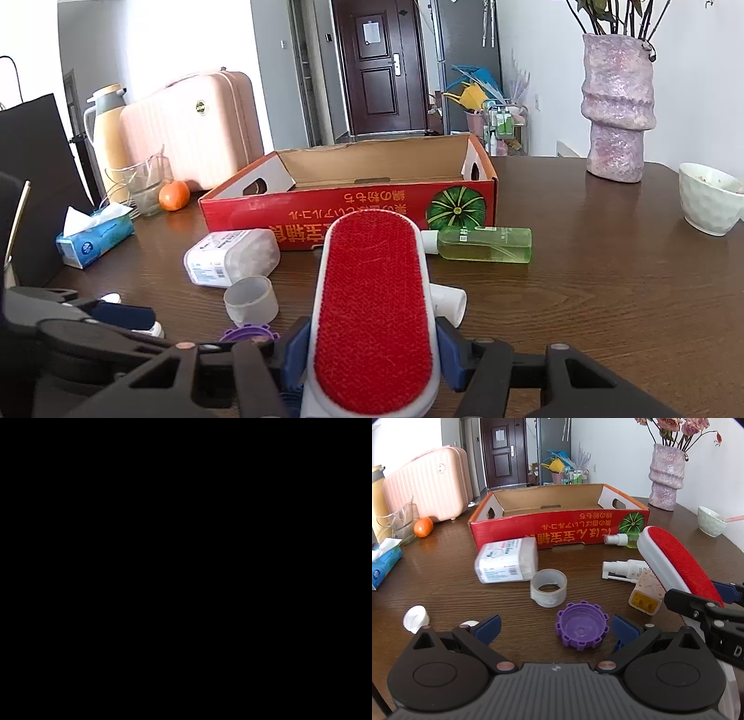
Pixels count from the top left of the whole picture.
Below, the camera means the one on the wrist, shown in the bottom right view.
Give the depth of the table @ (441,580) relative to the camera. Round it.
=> 10 inches
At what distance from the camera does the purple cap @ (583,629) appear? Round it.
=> 6 inches
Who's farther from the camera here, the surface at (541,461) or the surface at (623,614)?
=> The surface at (541,461)
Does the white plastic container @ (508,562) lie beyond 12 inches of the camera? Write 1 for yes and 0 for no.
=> 0
